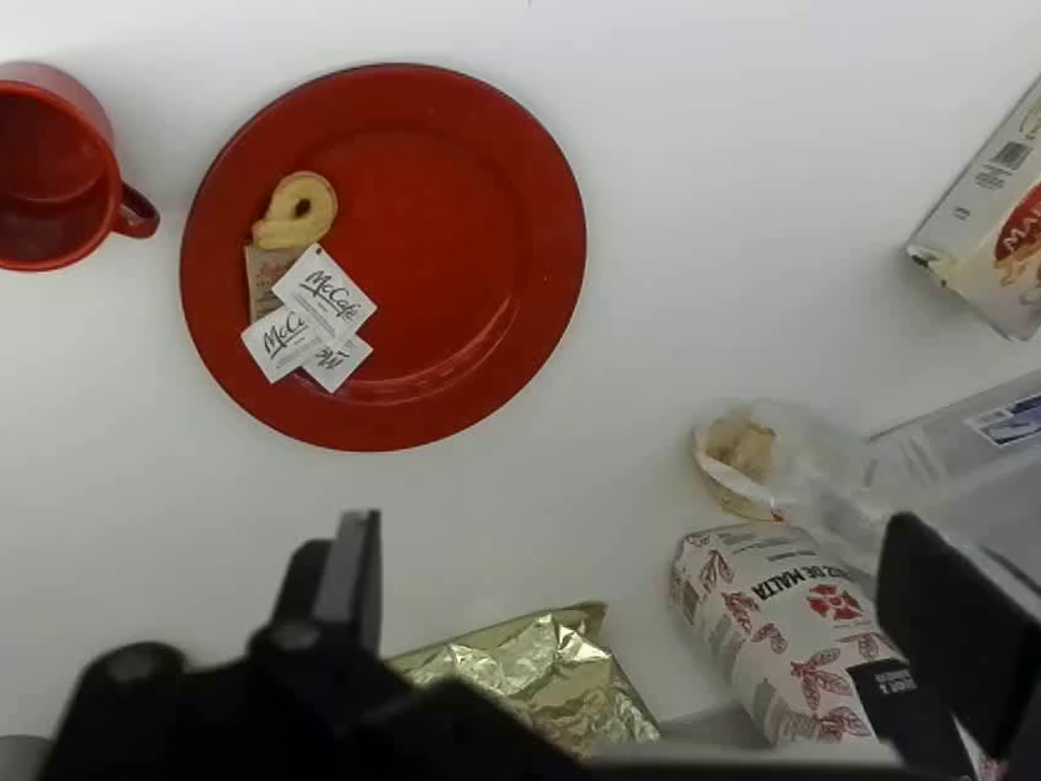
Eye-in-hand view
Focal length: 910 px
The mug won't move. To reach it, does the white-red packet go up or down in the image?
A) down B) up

B

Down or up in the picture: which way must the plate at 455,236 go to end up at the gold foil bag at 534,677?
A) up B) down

B

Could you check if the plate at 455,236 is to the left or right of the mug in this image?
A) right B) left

A

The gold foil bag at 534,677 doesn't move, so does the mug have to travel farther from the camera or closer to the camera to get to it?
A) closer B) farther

B

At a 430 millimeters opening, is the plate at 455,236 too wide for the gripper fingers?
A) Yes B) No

B

